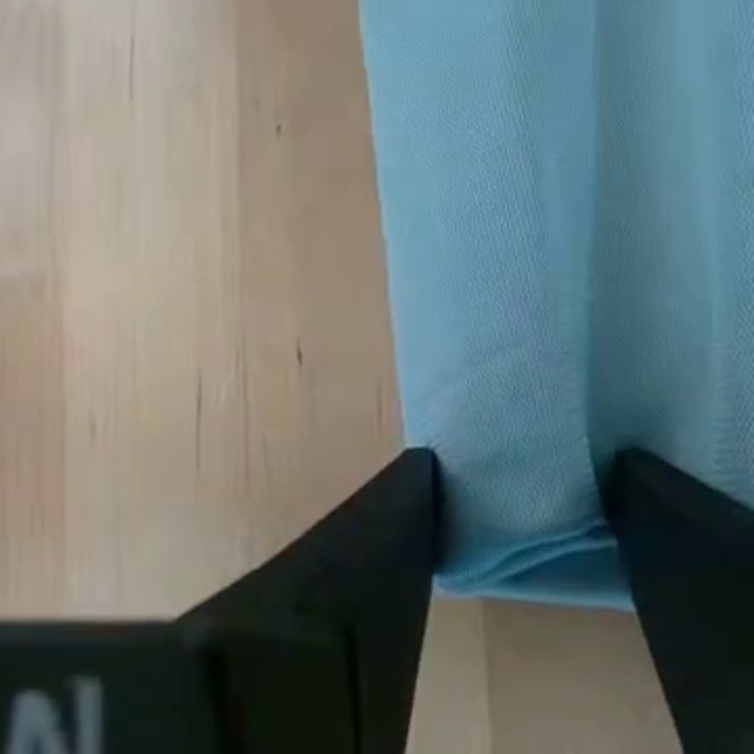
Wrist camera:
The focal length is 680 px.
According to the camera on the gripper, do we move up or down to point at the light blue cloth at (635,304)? up
